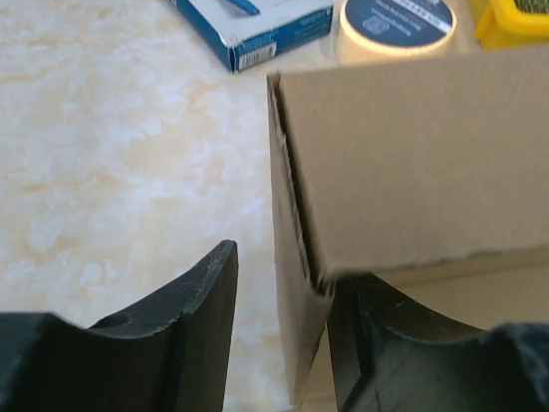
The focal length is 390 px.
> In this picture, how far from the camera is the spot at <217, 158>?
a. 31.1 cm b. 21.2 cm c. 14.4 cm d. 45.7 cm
a
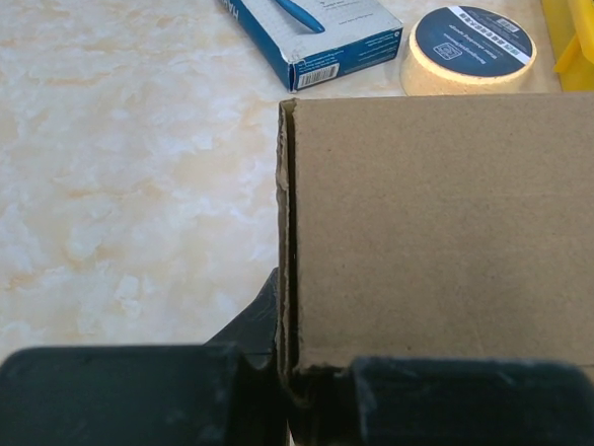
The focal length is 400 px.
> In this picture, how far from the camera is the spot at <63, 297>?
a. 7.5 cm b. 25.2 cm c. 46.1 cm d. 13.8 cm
b
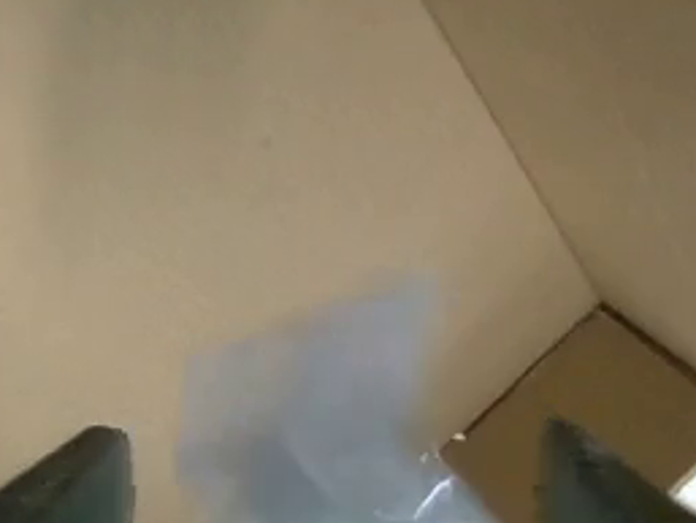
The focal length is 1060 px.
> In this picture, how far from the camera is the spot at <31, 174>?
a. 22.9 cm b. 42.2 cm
a
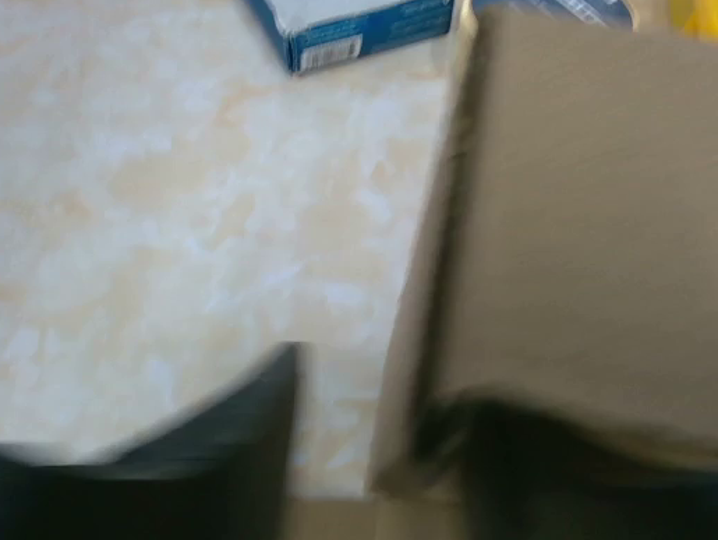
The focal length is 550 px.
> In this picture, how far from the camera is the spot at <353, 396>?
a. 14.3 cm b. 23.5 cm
b
